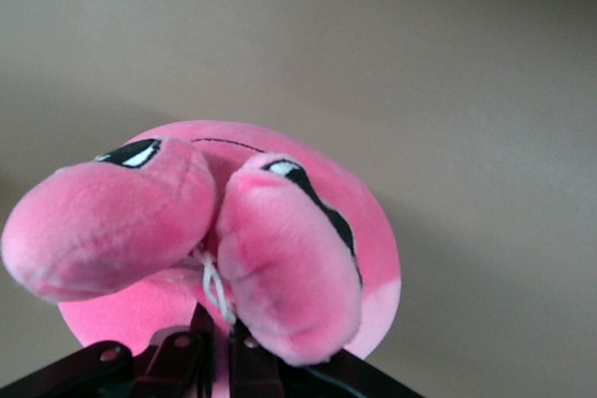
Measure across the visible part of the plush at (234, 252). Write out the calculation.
True span ≈ 15.9 cm
Edges: (67, 323), (371, 194)
Span in the image = √((371 - 67)² + (323 - 194)²) = 330 px
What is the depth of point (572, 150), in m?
0.364
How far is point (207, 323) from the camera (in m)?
0.131
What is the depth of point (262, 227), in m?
0.106
